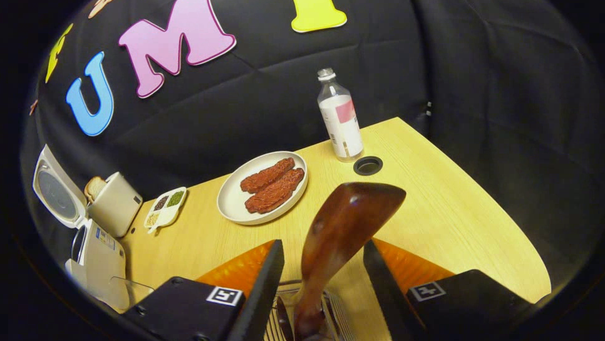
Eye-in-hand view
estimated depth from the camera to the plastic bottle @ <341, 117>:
321 mm
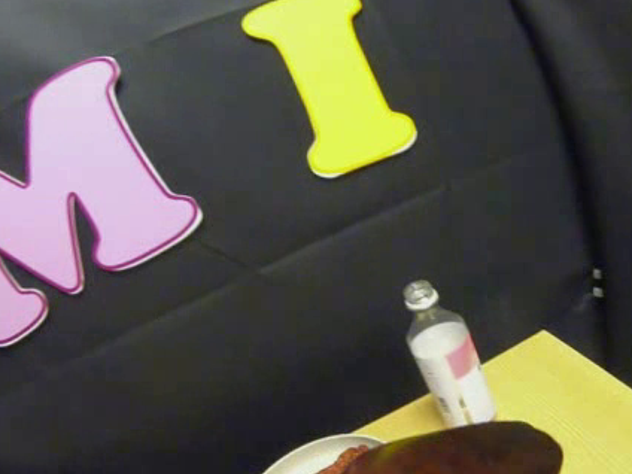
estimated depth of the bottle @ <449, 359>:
419 mm
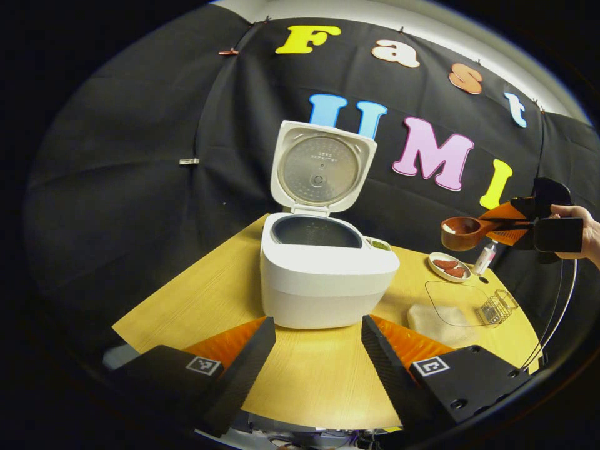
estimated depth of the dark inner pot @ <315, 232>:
523 mm
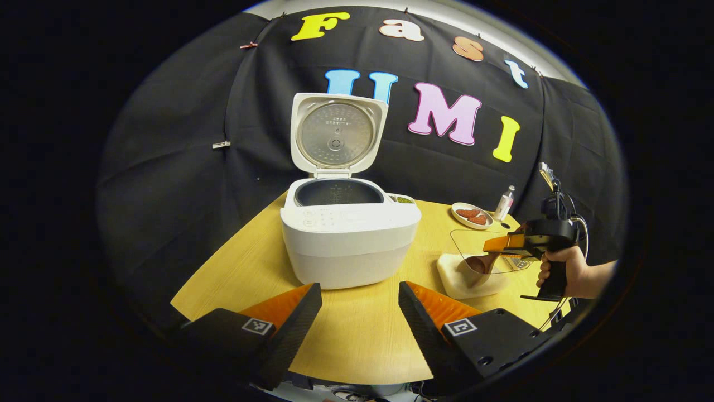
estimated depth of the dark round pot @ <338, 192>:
487 mm
